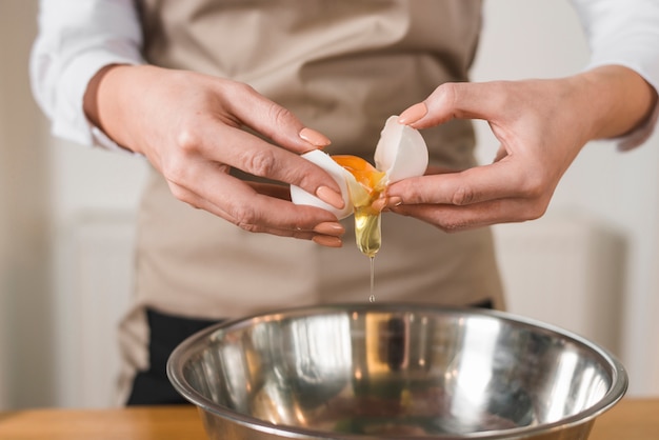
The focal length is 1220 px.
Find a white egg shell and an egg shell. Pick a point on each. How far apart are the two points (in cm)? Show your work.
White egg shell: at (337, 177), depth ~ 74.4 cm
Egg shell: at (400, 152), depth ~ 75.7 cm
Gap in the image plane ~ 4.2 cm
Depth gap = 75.7 - 74.4 = 1.3 cm
Distance = sqrt(gap in the image plane**2 + depth gap**2) = sqrt(4.2**2 + 1.3**2) = 4.4 cm
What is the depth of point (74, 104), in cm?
90.9
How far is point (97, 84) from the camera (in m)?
0.900
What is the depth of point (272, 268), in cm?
96.8
